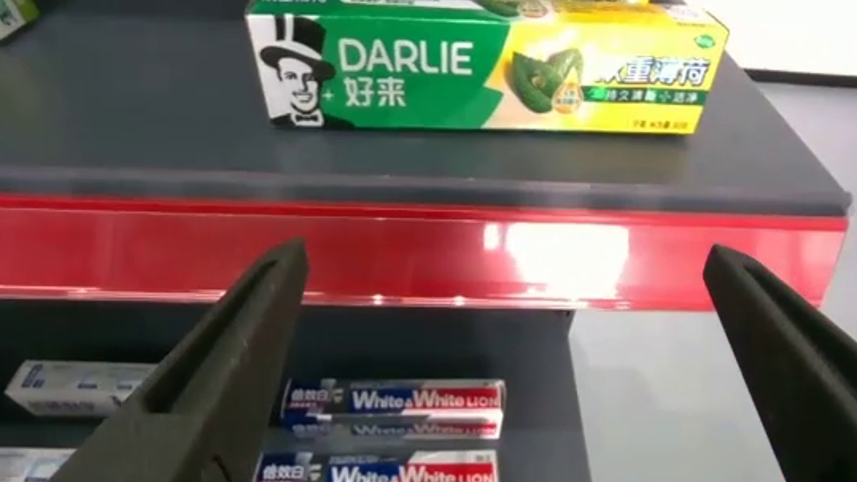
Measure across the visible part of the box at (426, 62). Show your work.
Physical span: about 19.3 cm
Edge pixels: (254, 55), (715, 76)
Span in pixels = sqrt((715 - 254)^2 + (76 - 55)^2) = 461 px
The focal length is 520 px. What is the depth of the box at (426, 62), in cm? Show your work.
Distance = focal length * physical span / span in pixels = 520 * 19.3 / 461 = 21.8 cm
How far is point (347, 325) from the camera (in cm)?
63.4
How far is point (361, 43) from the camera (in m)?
0.206
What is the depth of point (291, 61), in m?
0.208
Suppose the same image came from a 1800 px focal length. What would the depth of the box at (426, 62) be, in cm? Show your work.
Distance = focal length * physical span / span in pixels = 1800 * 19.3 / 461 = 75.4 cm
